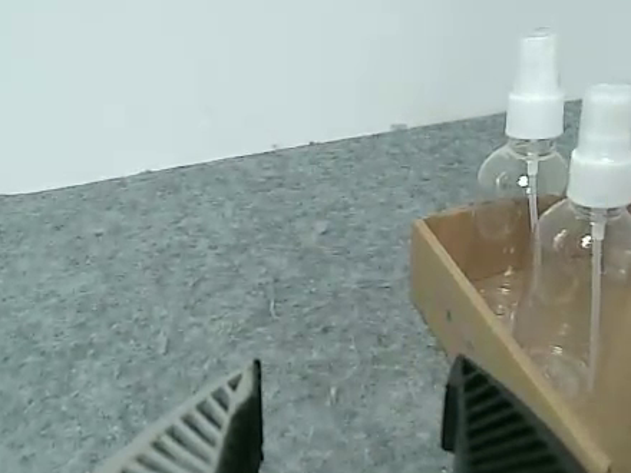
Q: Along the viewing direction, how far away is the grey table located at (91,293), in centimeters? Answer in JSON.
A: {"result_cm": 32.9}
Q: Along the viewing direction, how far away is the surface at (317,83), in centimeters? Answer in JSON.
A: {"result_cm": 44.1}
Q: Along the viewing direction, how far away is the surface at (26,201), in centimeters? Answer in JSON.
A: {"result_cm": 39.8}
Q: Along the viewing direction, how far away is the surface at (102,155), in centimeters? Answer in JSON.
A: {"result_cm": 42.8}
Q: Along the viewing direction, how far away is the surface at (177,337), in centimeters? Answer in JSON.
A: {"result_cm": 30.0}
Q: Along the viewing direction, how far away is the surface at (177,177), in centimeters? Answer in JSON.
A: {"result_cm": 41.0}
